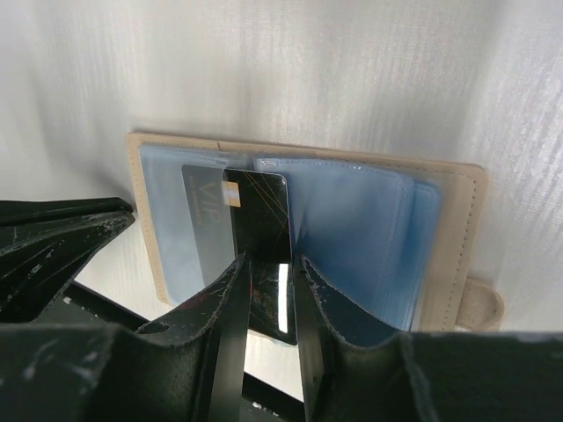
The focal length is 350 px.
Query: Give me the range from the camera to pixel (113,347). Tell me briefly.
Result: Maybe 3.2 cm.
Query: How far does the camera sit from pixel (357,340)? Tell me briefly.
Result: Somewhere near 6.4 cm.
Query: Given pixel (226,213) and pixel (271,396), return the one closer to the camera. Tell me briefly.
Result: pixel (226,213)
Query: Let me know the depth of pixel (135,91). Tell me briefly.
Result: That's 16.2 cm.
Query: Checking: how far is pixel (550,200) from my camera right now? Tell me briefly.
Result: Roughly 10.2 cm from the viewpoint.
Query: Say the depth of pixel (46,83). Tell me briefly.
Result: Looks like 19.1 cm.
